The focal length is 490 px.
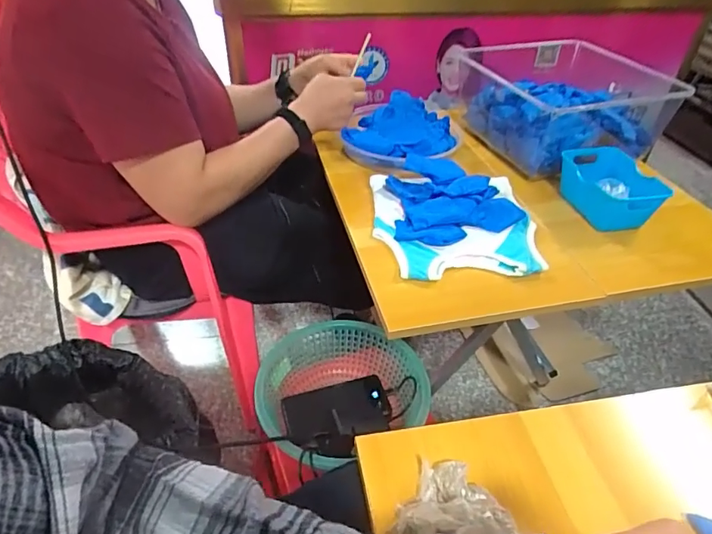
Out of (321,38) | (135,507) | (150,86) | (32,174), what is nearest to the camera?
(135,507)

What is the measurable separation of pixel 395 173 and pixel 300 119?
181 mm

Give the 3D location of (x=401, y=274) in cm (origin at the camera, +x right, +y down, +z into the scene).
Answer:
(6.0, 1.0, 64.4)

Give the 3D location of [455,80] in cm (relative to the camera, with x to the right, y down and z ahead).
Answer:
(25.0, -46.7, 121.5)

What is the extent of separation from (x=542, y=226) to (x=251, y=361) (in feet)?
1.88

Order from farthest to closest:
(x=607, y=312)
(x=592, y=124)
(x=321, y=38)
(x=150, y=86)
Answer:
(x=607, y=312)
(x=321, y=38)
(x=592, y=124)
(x=150, y=86)

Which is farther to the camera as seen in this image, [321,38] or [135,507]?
[321,38]

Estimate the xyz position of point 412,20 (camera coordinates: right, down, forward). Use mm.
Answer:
(132, -573, 1125)

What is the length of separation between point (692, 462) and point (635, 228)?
1.203 ft

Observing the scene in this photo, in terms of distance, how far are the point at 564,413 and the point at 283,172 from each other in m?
0.68

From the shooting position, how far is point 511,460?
1.524 ft

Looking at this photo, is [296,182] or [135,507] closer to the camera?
[135,507]

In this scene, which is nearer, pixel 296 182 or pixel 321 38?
pixel 296 182

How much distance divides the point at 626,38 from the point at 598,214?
0.79m

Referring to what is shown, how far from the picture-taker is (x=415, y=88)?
4.045 feet

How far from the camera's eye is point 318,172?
0.99m

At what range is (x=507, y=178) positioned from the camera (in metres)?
0.83

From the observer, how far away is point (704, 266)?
2.136 ft

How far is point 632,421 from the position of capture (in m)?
0.49

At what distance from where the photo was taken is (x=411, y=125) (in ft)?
3.11

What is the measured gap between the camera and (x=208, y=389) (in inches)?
43.23

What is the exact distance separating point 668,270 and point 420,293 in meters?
0.34

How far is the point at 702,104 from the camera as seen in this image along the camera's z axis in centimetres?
209.1
